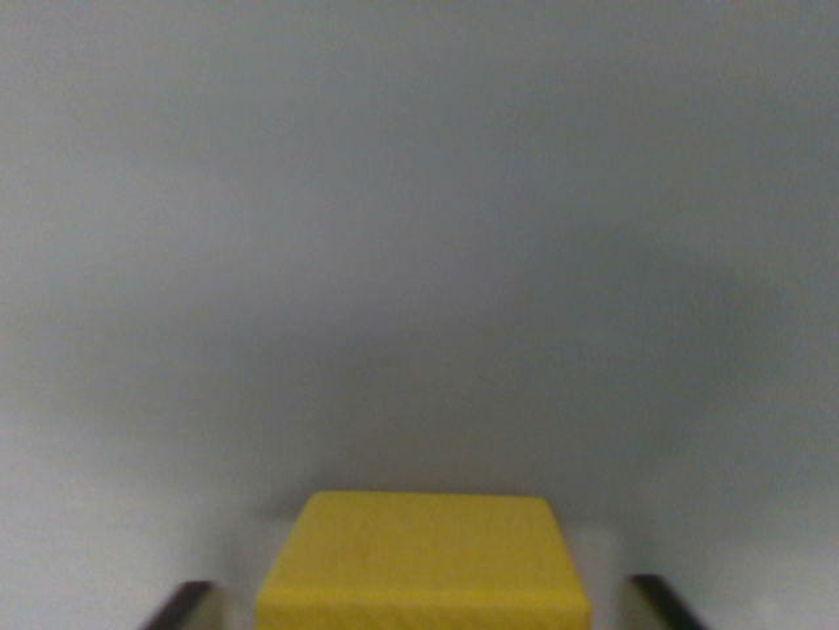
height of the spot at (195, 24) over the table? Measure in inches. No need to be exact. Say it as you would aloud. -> Zero inches
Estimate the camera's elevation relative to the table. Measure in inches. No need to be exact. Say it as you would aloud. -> Five inches
